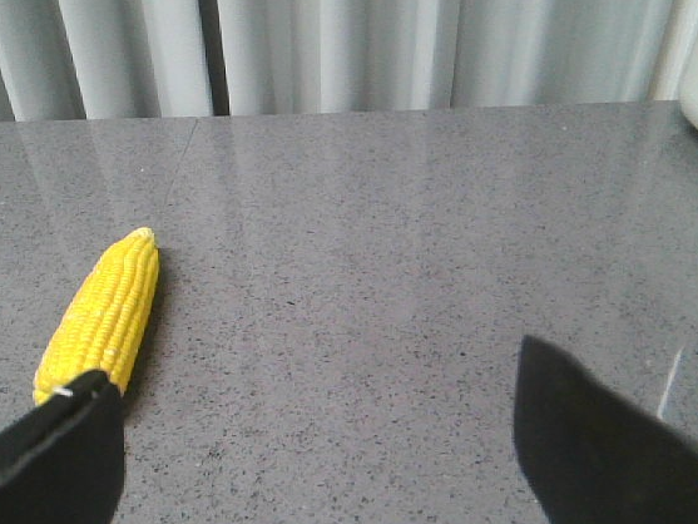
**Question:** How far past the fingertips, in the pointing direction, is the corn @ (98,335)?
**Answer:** 218 millimetres

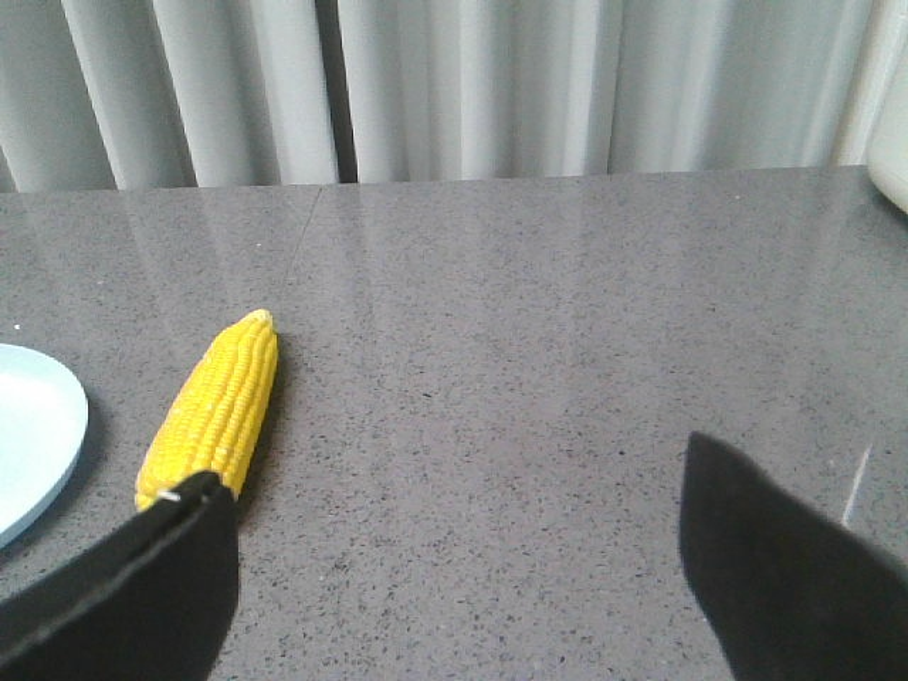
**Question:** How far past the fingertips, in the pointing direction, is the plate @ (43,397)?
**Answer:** 297 millimetres

